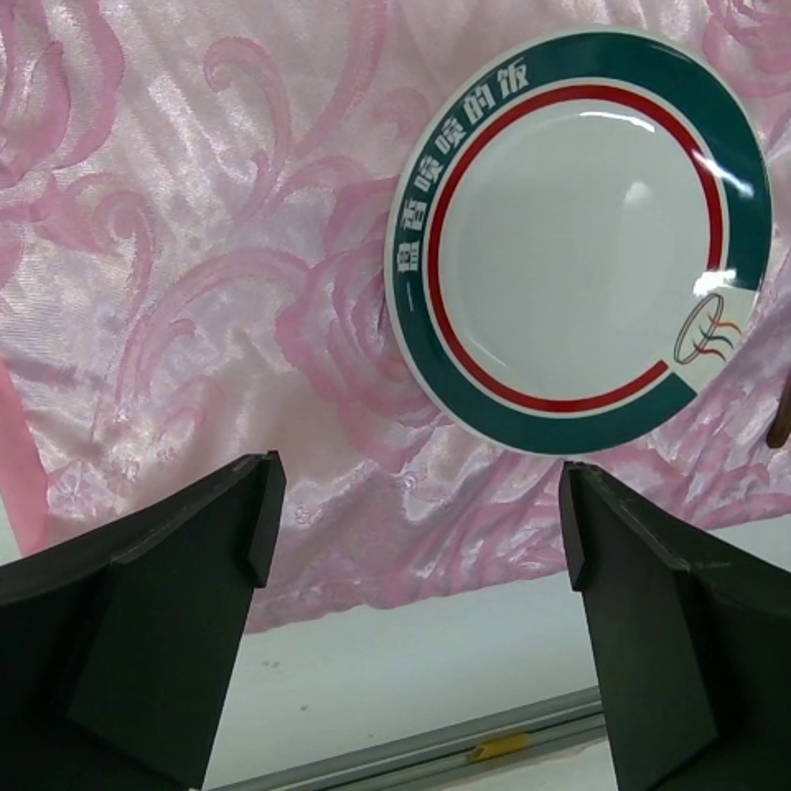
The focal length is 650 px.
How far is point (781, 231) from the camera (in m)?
0.34
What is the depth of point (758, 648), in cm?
6.1
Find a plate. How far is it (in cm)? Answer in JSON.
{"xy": [580, 223], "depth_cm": 31.3}
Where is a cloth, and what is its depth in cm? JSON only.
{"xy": [155, 182], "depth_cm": 25.8}
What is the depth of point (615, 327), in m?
0.34
